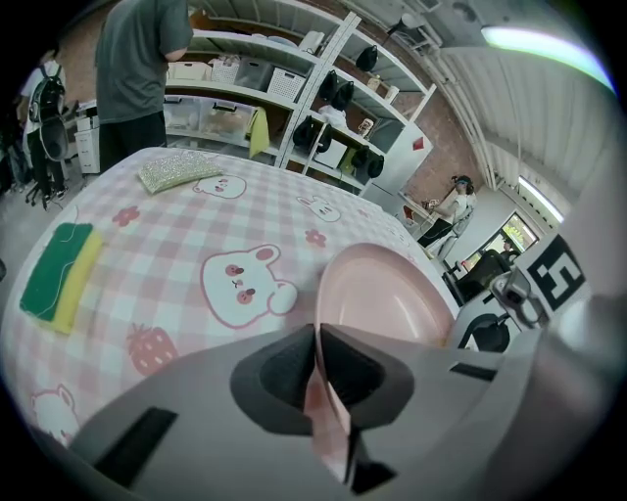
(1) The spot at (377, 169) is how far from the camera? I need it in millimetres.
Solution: Approximately 1346 millimetres
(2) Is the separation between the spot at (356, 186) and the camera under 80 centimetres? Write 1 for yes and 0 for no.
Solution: 0
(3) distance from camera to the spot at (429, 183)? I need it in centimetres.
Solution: Approximately 226.6 centimetres
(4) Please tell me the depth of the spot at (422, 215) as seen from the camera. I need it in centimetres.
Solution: Approximately 212.4 centimetres
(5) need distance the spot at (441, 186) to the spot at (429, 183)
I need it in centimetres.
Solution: Approximately 41.2 centimetres
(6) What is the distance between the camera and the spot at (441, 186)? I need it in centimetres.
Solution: Approximately 233.6 centimetres
